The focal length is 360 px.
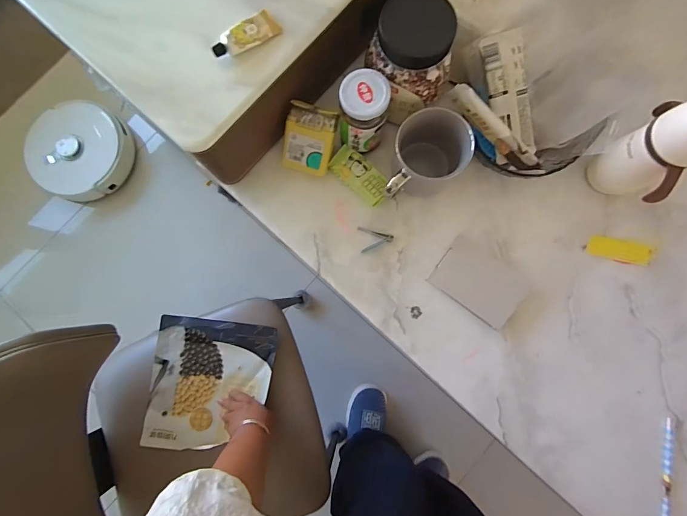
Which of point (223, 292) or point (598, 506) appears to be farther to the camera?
point (223, 292)

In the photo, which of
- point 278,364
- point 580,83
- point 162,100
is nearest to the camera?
point 162,100

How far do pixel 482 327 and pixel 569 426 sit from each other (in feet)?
0.579

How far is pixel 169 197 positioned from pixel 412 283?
5.965 feet

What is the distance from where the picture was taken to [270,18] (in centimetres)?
41.1

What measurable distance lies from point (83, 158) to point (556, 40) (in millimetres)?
1486

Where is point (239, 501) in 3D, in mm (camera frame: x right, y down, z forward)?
(-109, 255, 374)

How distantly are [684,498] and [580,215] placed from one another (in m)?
0.390

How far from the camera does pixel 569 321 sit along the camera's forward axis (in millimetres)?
503

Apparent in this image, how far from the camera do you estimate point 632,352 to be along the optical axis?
0.496 meters

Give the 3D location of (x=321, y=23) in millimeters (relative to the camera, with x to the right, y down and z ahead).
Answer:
(-25, -264, 408)

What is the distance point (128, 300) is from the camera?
2.117 metres

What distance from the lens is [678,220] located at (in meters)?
0.512

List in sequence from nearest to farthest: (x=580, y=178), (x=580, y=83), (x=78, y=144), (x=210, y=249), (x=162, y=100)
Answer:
(x=162, y=100), (x=580, y=83), (x=580, y=178), (x=78, y=144), (x=210, y=249)

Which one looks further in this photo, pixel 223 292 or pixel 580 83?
pixel 223 292

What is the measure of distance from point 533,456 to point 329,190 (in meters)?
0.459

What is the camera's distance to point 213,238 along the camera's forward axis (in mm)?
2260

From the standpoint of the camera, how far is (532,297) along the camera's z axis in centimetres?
50.3

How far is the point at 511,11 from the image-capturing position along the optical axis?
1.453 ft

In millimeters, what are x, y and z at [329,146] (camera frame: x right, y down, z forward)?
(-20, -151, 490)

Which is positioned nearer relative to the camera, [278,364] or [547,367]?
[547,367]

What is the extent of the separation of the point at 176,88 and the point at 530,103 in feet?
1.428

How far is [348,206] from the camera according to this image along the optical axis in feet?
1.695
